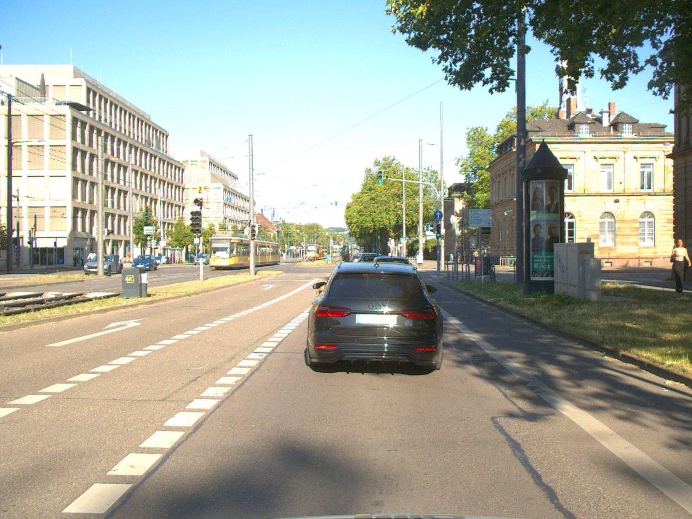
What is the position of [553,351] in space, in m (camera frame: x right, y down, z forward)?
(3.47, 1.47, 11.55)

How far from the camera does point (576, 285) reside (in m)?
20.5

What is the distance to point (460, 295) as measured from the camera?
26.8m

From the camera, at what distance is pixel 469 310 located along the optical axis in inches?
780

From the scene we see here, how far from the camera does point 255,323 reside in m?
15.5

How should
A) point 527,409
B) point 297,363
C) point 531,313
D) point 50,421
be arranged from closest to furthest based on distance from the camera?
point 50,421 < point 527,409 < point 297,363 < point 531,313

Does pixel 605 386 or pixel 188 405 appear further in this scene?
pixel 605 386

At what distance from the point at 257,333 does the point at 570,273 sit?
445 inches

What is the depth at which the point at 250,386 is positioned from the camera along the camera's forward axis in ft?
27.5

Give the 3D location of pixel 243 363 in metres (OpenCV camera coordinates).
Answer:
(-1.46, 1.40, 9.97)

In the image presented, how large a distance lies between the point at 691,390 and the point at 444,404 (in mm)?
3215

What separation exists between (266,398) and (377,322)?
74.8 inches

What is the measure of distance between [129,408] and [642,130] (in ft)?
197

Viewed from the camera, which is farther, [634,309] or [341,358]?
[634,309]

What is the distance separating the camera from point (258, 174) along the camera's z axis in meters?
54.5

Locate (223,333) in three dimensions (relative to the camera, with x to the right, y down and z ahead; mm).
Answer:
(-2351, 1355, 13576)

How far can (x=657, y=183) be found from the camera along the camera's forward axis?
57767 mm

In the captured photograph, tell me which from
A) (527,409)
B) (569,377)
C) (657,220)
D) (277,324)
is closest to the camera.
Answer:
(527,409)

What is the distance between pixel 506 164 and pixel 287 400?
2455 inches

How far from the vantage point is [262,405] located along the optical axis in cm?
720

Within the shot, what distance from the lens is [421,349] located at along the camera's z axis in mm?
8648

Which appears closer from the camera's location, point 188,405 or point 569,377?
point 188,405

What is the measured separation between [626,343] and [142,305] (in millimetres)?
13097
